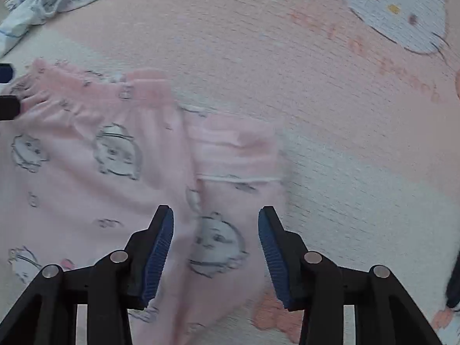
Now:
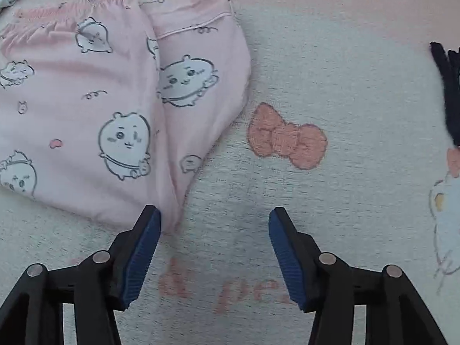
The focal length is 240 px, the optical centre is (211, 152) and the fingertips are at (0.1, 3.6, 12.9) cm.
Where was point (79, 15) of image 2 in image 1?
[108, 113]
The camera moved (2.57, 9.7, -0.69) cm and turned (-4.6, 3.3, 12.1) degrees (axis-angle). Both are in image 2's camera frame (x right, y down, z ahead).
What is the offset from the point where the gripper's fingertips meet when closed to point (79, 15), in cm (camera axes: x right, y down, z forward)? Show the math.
In image 1: (108, 113)
Lens distortion: too large to triangulate
Depth: about 17.9 cm
Right of the camera: about -12.9 cm
Down from the camera: about -13.4 cm
Offset = (right, down, depth) - fingertips = (-12.9, -13.4, 17.9) - (0.1, 3.6, 12.9) = (-13.0, -17.0, 5.0) cm
Between the fingers? no
